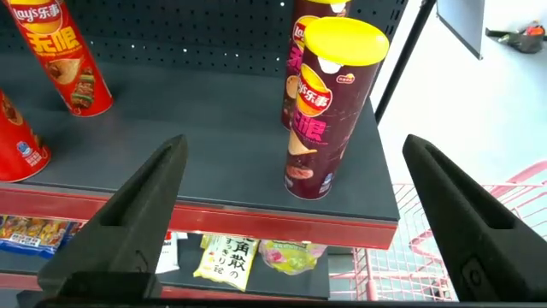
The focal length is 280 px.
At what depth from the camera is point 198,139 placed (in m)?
0.426

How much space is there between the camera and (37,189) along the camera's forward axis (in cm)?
35.3

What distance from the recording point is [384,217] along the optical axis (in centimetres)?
35.4

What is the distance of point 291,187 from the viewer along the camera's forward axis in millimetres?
360

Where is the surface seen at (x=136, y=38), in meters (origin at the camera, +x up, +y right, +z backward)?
(0.217, -0.250, -0.512)

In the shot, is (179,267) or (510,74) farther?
(510,74)

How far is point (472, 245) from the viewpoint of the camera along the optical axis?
80mm

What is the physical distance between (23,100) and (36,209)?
0.219 metres

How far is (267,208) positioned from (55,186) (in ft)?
0.893

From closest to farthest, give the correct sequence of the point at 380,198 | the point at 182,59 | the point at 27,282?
1. the point at 380,198
2. the point at 182,59
3. the point at 27,282

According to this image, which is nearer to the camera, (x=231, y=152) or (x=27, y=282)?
(x=231, y=152)

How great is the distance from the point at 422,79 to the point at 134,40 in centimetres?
227.3

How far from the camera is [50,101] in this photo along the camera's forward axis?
464 mm

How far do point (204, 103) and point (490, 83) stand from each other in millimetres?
2620

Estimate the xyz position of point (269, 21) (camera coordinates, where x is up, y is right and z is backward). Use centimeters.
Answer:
(22.9, -0.5, -47.7)

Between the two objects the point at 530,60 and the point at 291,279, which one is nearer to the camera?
the point at 291,279

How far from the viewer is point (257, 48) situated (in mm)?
513

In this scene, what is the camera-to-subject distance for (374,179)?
39.3 centimetres

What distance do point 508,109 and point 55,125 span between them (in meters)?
2.672

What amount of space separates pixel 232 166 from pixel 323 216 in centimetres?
14.2

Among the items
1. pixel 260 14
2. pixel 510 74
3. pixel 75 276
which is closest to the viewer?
pixel 75 276

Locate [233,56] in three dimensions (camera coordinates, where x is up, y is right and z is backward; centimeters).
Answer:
(18.7, -7.3, -52.9)

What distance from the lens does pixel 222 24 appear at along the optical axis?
0.485 metres
